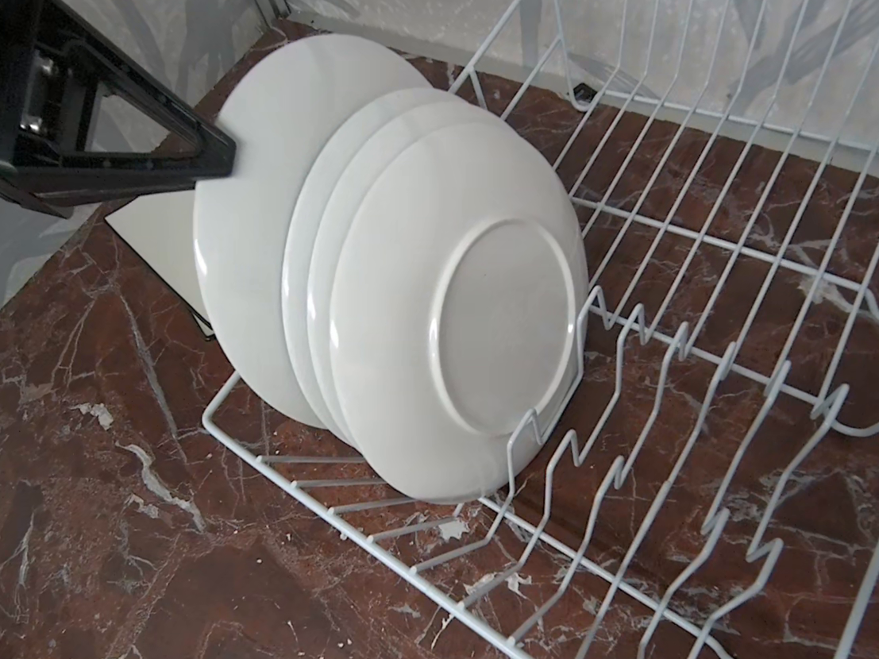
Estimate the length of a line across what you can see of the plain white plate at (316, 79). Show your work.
Real size ≈ 16.8 cm
Edges: (239, 371), (343, 36)
Size in the image = √((343 - 239)² + (371 - 36)²) = 351 px
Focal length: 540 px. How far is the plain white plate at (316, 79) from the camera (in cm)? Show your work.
Depth = focal length · real size / size in the image = 540 · 16.8 / 351 = 25.8 cm
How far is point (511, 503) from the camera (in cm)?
35.6
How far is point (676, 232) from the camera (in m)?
0.409
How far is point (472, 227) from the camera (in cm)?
26.8
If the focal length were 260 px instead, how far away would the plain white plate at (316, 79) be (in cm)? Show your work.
Depth = focal length · real size / size in the image = 260 · 16.8 / 351 = 12.4 cm
